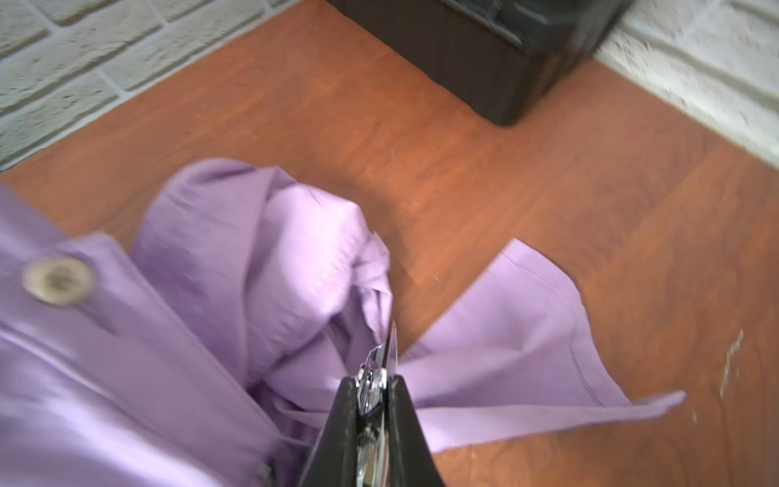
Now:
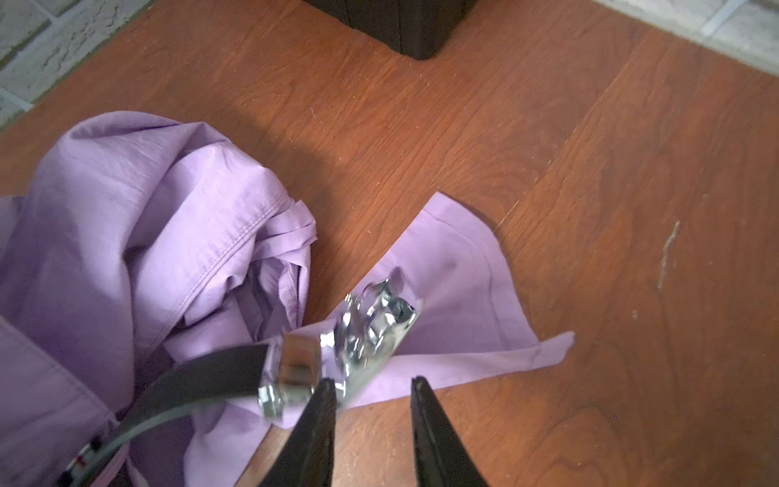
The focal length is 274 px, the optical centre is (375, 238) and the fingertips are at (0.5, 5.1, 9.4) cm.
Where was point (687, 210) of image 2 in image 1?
[752, 322]
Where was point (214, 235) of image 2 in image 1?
[319, 266]
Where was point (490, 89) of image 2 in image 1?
[564, 166]
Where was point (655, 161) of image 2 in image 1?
[722, 268]
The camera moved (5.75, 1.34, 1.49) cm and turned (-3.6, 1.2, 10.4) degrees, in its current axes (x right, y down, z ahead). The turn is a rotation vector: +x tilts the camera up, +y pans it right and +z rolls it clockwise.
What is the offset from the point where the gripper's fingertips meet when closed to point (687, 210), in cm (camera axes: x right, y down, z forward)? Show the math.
Same point in image 1: (752, 322)
Lens distortion: small
Without the rotation = (752, 322) rotated by (3.6, -1.2, -10.4) degrees = (740, 236)
Disparity in x = 740 - 687 = 53 px
Pixels from centre = 740 - 375 = 365 px
Depth = (focal length * move right - pixels from centre * move ahead) / disparity = (274 * 5.75 - 365 * 1.49) / 53 = (1575.5 - 543.85) / 53 = 1031.65 / 53 = 19.5 cm
Right of the camera = (x - centre x) * depth / focal length = (687 - 375) * 19.5 / 274 = 22.2 cm
Down from the camera = (y - centre y) * depth / focal length = (210 - 238) * 19.5 / 274 = -2.0 cm
From the fingertips = (right, down, depth) - fingertips = (22.2, -2.0, 19.5) - (0.5, 5.1, 9.4) = (21.7, -7.1, 10.1) cm
Between the fingers? no
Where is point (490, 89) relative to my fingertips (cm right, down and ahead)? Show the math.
Same point in image 1: (564, 166)
Lens distortion: small
Without the rotation = (564, 166) rotated by (3.6, -1.2, -10.4) degrees = (542, 115)
Disparity in x = 542 - 490 = 52 px
Pixels from centre = 542 - 375 = 167 px
Depth = (focal length * move right - pixels from centre * move ahead) / disparity = (274 * 5.75 - 167 * 1.49) / 52 = (1575.5 - 248.83) / 52 = 1326.67 / 52 = 25.5 cm
Right of the camera ≈ 10.7 cm
Down from the camera ≈ -13.0 cm
From the fingertips = (right, down, depth) - fingertips = (10.7, -13.0, 25.5) - (0.5, 5.1, 9.4) = (10.2, -18.1, 16.1) cm
Between the fingers? no
